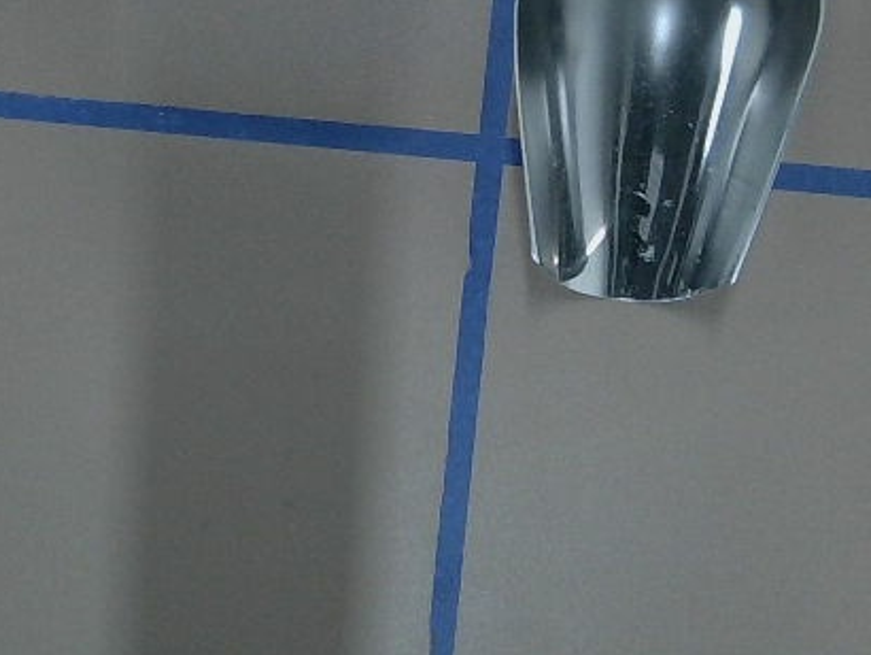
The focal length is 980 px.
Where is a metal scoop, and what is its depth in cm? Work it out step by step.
Position in the image: (668, 22)
Endpoints: (517, 11), (821, 11)
Span in pixels = 821 − 517 = 304 px
Actual span ≈ 9.5 cm
Depth = focal length × actual span ÷ span in pixels = 980 × 9.5 ÷ 304 = 30.6 cm
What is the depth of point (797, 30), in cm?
30.7
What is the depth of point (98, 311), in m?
0.369
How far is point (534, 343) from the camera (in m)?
0.357
